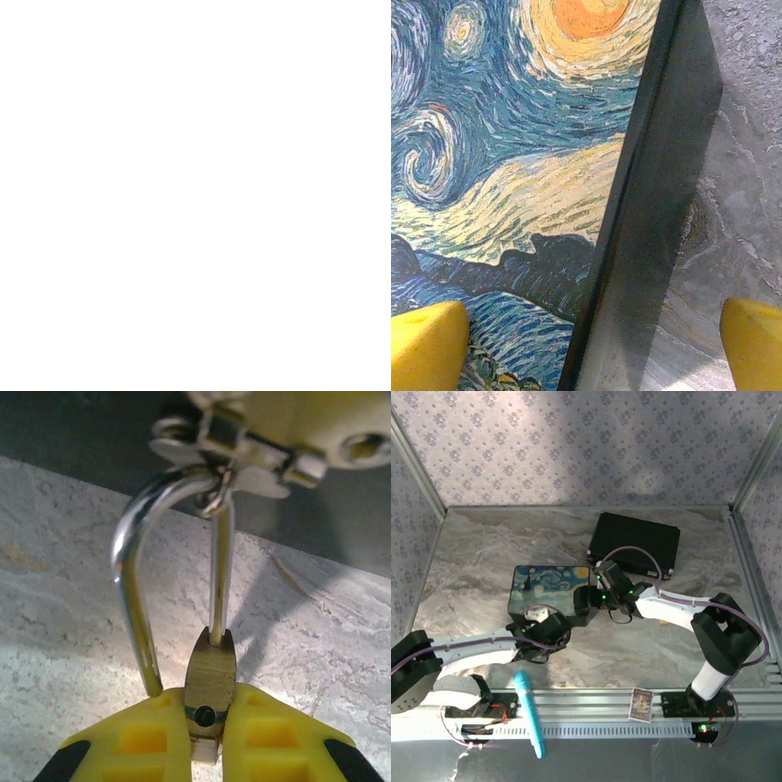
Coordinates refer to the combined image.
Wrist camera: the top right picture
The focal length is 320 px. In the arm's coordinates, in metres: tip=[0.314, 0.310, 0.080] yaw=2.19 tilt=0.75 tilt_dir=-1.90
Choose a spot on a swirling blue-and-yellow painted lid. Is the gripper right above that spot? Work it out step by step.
Swirling blue-and-yellow painted lid: pixel (477, 146)
Spot straight below the gripper: (595, 316)
Gap right in the image ≈ -0.025 m
Gap up in the image ≈ 0.050 m
Image right, in the arm's axes = (cos(yaw), sin(yaw)) = (cos(2.19), sin(2.19)) = (-0.580, 0.814)
Image up, in the arm's axes = (-sin(yaw), cos(yaw)) = (-0.814, -0.580)
Move = gap right · image right + gap up · image up = -0.025 · (-0.580, 0.814) + 0.050 · (-0.814, -0.580) = (-0.026, -0.049) m
Target = tip + move = (0.314, 0.310) + (-0.026, -0.049) = (0.288, 0.261) m
Length of the move = √((-0.026)² + (-0.049)²) = 0.055 m
Lined up (within 0.02 m)? 0.055 ≥ 0.02, so no
